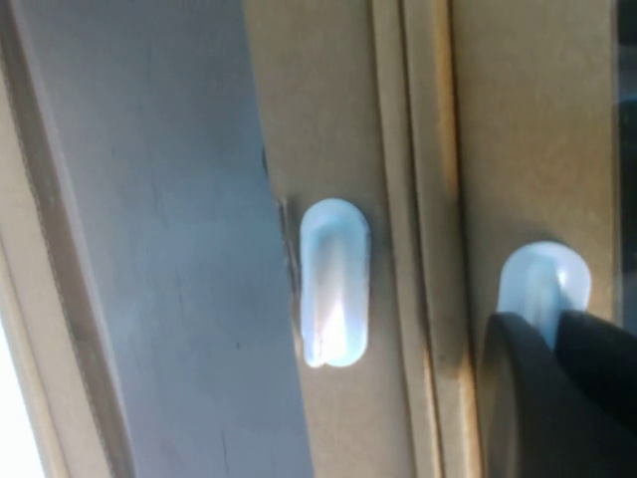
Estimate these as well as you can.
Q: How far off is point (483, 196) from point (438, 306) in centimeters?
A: 2.5 cm
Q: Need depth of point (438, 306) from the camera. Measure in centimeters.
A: 12.6 cm
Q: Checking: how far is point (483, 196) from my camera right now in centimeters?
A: 11.6 cm
